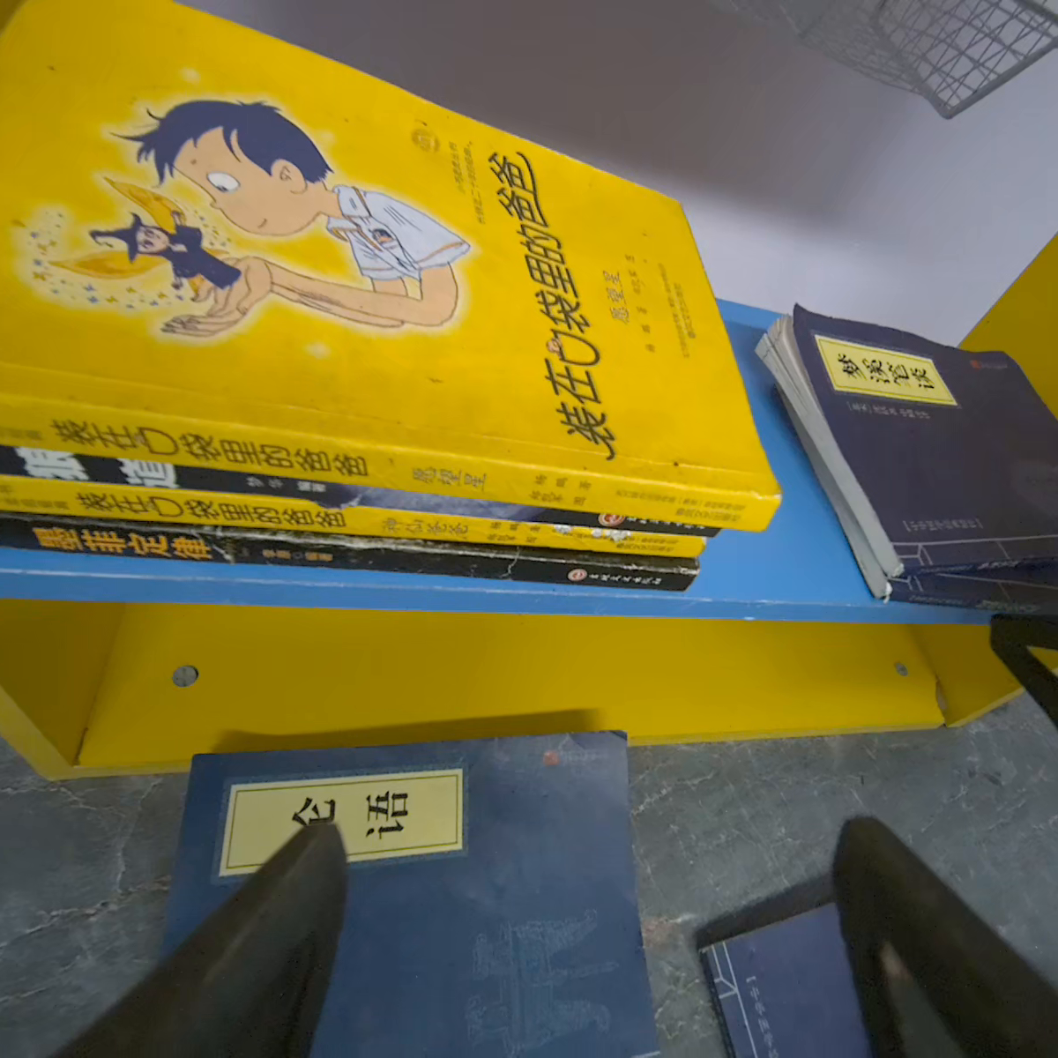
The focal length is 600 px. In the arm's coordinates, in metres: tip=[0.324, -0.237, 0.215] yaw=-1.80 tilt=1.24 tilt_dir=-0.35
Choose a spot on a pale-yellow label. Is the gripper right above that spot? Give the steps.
Pale-yellow label: pixel (394, 813)
Going straight down, the gripper lands at: (411, 1005)
Offset right in the picture: about -0.020 m
Offset up in the picture: about 0.060 m
Picture right, in the arm's axes = (cos(yaw), sin(yaw)) = (cos(-1.80), sin(-1.80)) = (-0.227, -0.974)
Picture up, in the arm's axes = (-sin(yaw), cos(yaw)) = (0.974, -0.227)
Move = offset right * picture right + offset up * picture up = -0.020 * (-0.227, -0.974) + 0.060 * (0.974, -0.227) = (0.063, 0.006) m
Goal = tip + move = (0.324, -0.237) + (0.063, 0.006) = (0.387, -0.231) m
Distance to move = sqrt(0.063^2 + 0.006^2) = 0.063 m
Lined up (within 0.02 m)? 0.063 >= 0.02, so no
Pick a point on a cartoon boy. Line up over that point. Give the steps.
Cartoon boy: pixel (235, 148)
Going straight down, the gripper lands at: (411, 1005)
Offset right in the picture: about -0.105 m
Offset up in the picture: about 0.156 m
Picture right, in the arm's axes = (cos(yaw), sin(yaw)) = (cos(-1.80), sin(-1.80)) = (-0.227, -0.974)
Picture up, in the arm's axes = (-sin(yaw), cos(yaw)) = (0.974, -0.227)
Move = offset right * picture right + offset up * picture up = -0.105 * (-0.227, -0.974) + 0.156 * (0.974, -0.227) = (0.176, 0.067) m
Goal = tip + move = (0.324, -0.237) + (0.176, 0.067) = (0.500, -0.170) m
Distance to move = sqrt(0.176^2 + 0.067^2) = 0.188 m
Already lined up (within 0.02 m)? 0.188 >= 0.02, so no
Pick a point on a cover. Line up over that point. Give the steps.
Cover: pixel (189, 251)
Going straight down, the gripper lands at: (411, 1005)
Offset right in the picture: about -0.102 m
Offset up in the picture: about 0.115 m
Picture right, in the arm's axes = (cos(yaw), sin(yaw)) = (cos(-1.80), sin(-1.80)) = (-0.227, -0.974)
Picture up, in the arm's axes = (-sin(yaw), cos(yaw)) = (0.974, -0.227)
Move = offset right * picture right + offset up * picture up = -0.102 * (-0.227, -0.974) + 0.115 * (0.974, -0.227) = (0.135, 0.073) m
Goal = tip + move = (0.324, -0.237) + (0.135, 0.073) = (0.459, -0.164) m
Distance to move = sqrt(0.135^2 + 0.073^2) = 0.153 m
Already lined up (within 0.02 m)? 0.153 >= 0.02, so no
